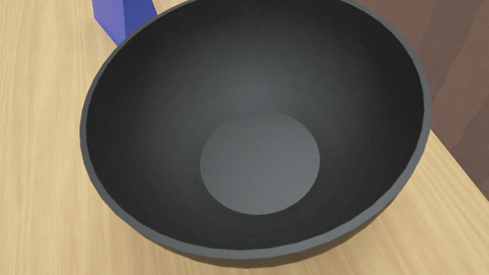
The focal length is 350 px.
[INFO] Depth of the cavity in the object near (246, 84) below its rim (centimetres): 10.3 centimetres
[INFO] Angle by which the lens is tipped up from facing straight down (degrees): 35 degrees
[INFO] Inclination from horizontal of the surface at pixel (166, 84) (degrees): 62 degrees
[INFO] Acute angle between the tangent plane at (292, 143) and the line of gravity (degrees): 90 degrees
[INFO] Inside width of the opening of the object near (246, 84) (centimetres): 23.8 centimetres
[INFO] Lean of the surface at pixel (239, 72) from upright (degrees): 45 degrees
